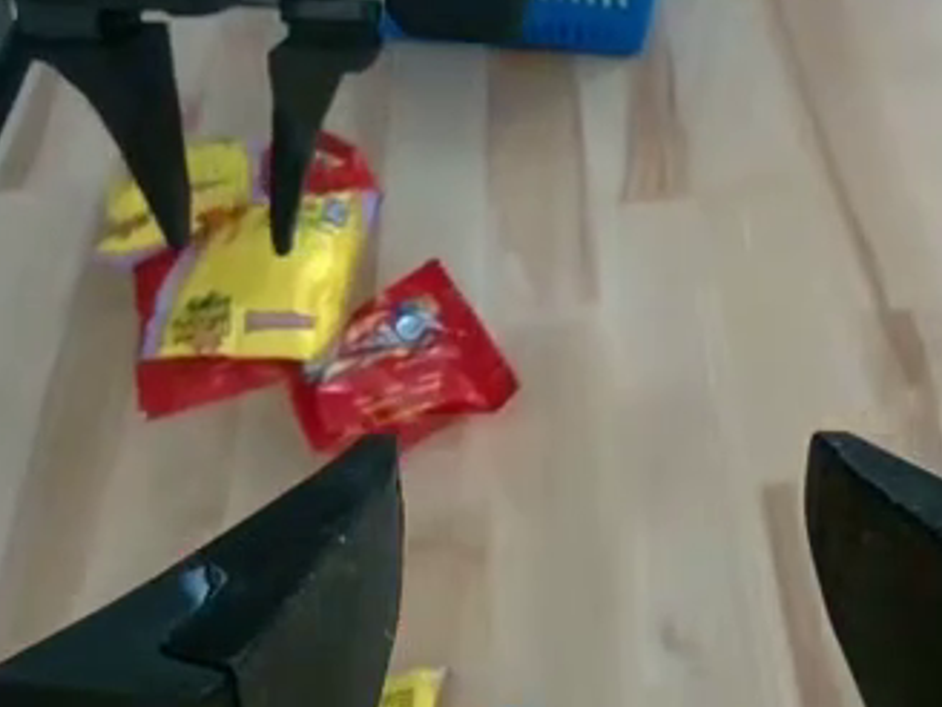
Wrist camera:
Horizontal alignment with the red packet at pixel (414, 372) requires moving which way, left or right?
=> left
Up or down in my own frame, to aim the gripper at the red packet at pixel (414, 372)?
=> down
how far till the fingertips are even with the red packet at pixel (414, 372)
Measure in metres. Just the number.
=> 0.201
